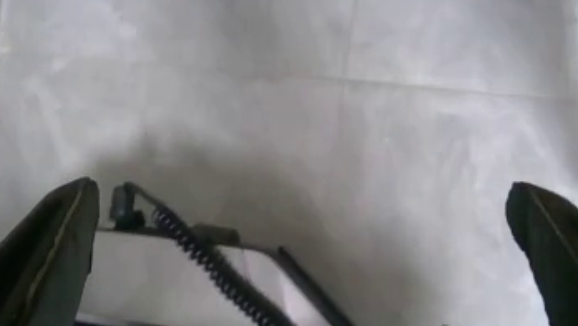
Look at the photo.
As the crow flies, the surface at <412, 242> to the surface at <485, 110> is 19 centimeters.
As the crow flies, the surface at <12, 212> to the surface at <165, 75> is 33 centimeters.
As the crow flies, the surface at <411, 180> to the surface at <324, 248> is 15 centimeters.
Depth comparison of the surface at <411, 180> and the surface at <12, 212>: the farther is the surface at <12, 212>.
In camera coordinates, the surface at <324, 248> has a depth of 75 centimeters.
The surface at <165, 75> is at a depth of 82 centimeters.
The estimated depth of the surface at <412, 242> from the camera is 72 centimeters.
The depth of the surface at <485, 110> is 72 centimeters.
